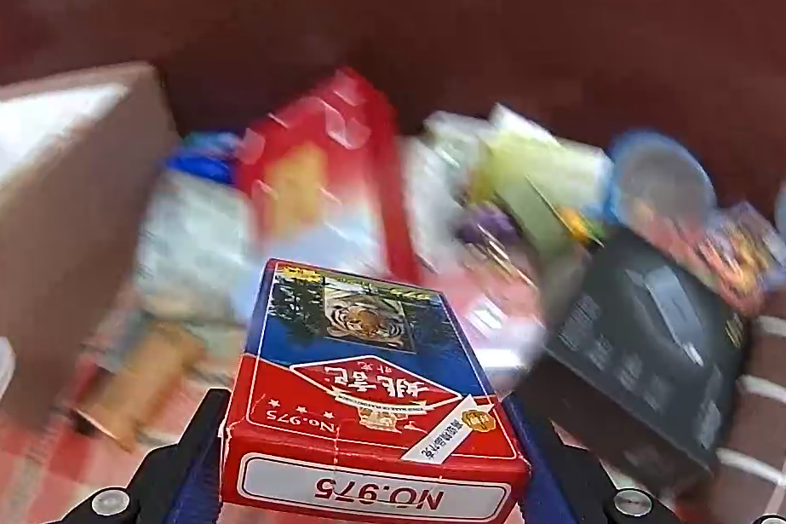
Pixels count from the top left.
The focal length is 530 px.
Relative to the cardboard box @ (363, 410), the black box @ (641, 359) is on the right in the image.
the depth move for the cardboard box @ (363, 410) to reach the black box @ (641, 359), relative to the camera, is farther
